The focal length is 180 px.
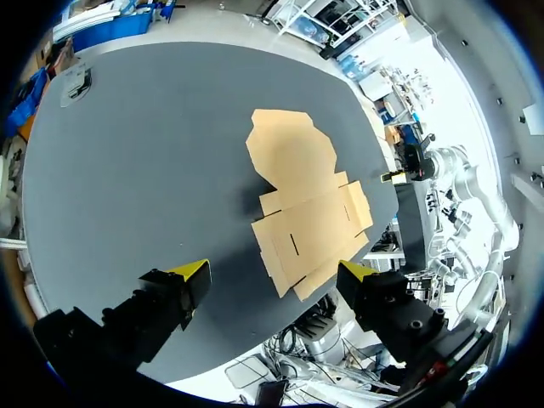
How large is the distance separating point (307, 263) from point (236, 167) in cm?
22.4

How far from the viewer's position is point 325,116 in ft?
1.605

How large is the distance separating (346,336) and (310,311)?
97.7cm

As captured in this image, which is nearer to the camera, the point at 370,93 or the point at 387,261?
the point at 387,261

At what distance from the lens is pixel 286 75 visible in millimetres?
445

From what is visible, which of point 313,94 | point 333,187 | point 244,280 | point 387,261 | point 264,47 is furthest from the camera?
point 264,47

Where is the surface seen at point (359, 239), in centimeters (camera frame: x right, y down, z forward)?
(23.4, 10.8, 44.0)

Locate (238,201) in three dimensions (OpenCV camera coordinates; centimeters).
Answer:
(-5.8, 0.3, 28.9)

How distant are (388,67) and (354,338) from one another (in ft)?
17.413

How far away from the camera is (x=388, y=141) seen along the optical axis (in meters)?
2.979

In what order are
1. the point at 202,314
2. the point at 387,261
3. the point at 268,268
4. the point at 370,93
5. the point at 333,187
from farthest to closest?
the point at 370,93 > the point at 387,261 > the point at 333,187 > the point at 268,268 > the point at 202,314

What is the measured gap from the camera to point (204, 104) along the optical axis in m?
0.289

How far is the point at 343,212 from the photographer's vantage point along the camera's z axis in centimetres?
42.9

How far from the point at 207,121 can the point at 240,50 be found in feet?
0.978

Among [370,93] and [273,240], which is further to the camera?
[370,93]

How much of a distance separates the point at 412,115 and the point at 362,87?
136.8 centimetres

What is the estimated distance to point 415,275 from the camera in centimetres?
152.2

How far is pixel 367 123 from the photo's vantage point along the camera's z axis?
688 mm

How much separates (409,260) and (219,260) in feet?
5.090

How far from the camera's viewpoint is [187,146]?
260 millimetres

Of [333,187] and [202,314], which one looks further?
[333,187]

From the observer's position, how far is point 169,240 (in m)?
0.218

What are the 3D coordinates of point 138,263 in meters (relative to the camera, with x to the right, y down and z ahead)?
(-0.188, 0.088, 0.185)
